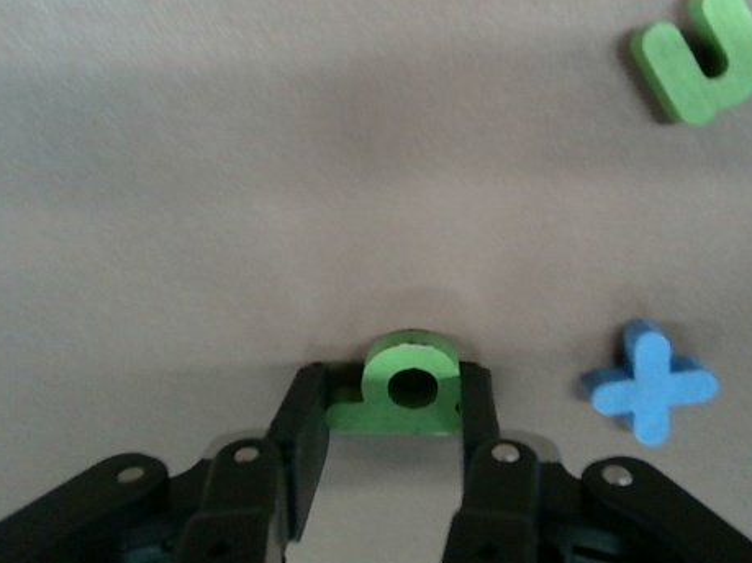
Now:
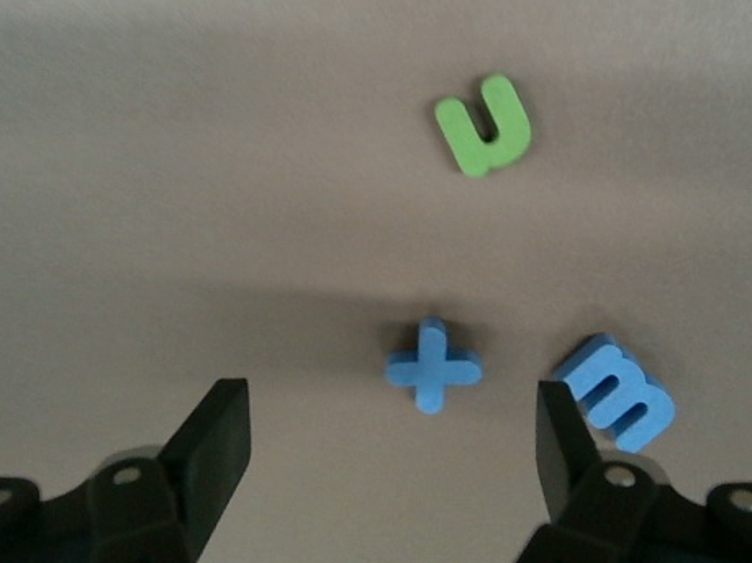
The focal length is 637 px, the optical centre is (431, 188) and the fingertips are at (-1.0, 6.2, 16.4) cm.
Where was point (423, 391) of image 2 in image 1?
[643, 417]
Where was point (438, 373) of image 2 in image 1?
[661, 392]
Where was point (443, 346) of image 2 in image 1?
[666, 355]
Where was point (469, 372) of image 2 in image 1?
[702, 385]
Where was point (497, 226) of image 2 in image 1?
[720, 190]
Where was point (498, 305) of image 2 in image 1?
[725, 293]
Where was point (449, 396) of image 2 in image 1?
[677, 420]
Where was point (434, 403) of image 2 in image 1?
[658, 430]
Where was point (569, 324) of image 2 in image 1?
out of view
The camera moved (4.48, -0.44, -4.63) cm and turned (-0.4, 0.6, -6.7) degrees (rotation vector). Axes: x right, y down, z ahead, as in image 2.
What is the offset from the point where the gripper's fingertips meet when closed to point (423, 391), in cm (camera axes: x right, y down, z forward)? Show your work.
Match in image 1: (643, 417)
Lens distortion: small
With the camera's turn undone = (643, 417) rotated by (0.4, -0.6, 6.7) degrees = (607, 434)
Disparity in x = 607 - 423 = 184 px
Pixels from centre = 607 - 431 = 176 px
Depth = (focal length * move right - pixels from centre * move ahead) / disparity = (637 * 4.48 - 176 * (-4.63)) / 184 = (2853.76 - (-814.88)) / 184 = 3668.64 / 184 = 19.9 cm
Right of the camera = (x - centre x) * depth / focal length = (423 - 431) * 19.9 / 637 = -0.2 cm
Down from the camera = (y - centre y) * depth / focal length = (391 - 188) * 19.9 / 637 = 6.3 cm
Offset = (right, down, depth) - fingertips = (-0.2, 6.3, 19.9) - (-1.0, 6.2, 16.4) = (0.8, 0.1, 3.5) cm
Would closing now pinch that exact spot? no
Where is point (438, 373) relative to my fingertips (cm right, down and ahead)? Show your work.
Match in image 1: (661, 392)
Lens distortion: small
With the camera's turn undone = (661, 392) rotated by (0.4, -0.6, 6.7) degrees = (628, 411)
Disparity in x = 628 - 438 = 190 px
Pixels from centre = 628 - 431 = 197 px
Depth = (focal length * move right - pixels from centre * move ahead) / disparity = (637 * 4.48 - 197 * (-4.63)) / 190 = (2853.76 - (-912.11)) / 190 = 3765.87 / 190 = 19.8 cm
Right of the camera = (x - centre x) * depth / focal length = (438 - 431) * 19.8 / 637 = 0.2 cm
Down from the camera = (y - centre y) * depth / focal length = (373 - 188) * 19.8 / 637 = 5.8 cm
Offset = (right, down, depth) - fingertips = (0.2, 5.8, 19.8) - (-1.0, 6.2, 16.4) = (1.2, -0.4, 3.4) cm
Would closing now pinch that exact spot? no
